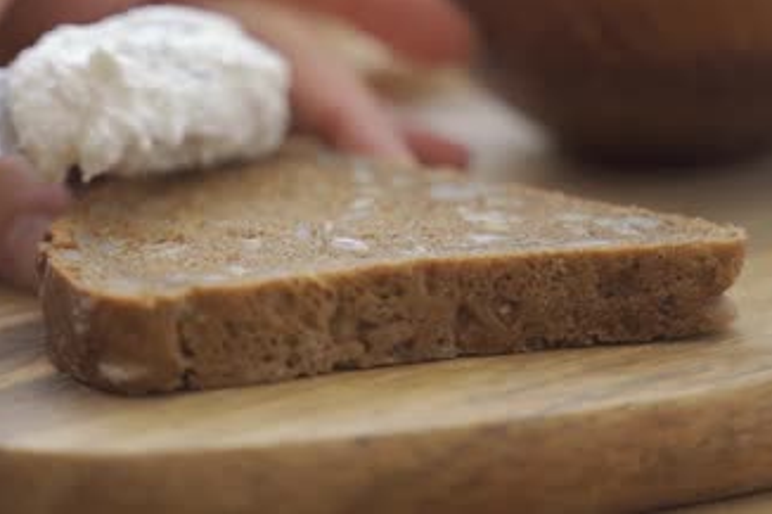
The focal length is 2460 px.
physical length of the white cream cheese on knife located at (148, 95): 2 in.
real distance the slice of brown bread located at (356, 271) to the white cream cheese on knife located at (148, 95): 2 in.
